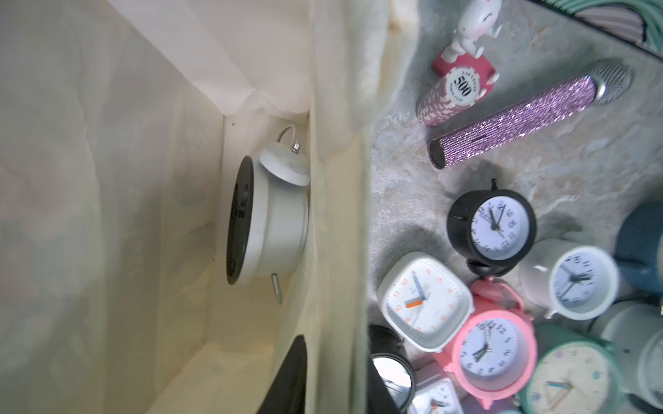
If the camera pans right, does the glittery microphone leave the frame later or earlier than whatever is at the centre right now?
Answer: Later
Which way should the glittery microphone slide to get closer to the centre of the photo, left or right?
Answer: Left
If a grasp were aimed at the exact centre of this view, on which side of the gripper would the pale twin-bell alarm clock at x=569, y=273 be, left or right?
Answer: Right
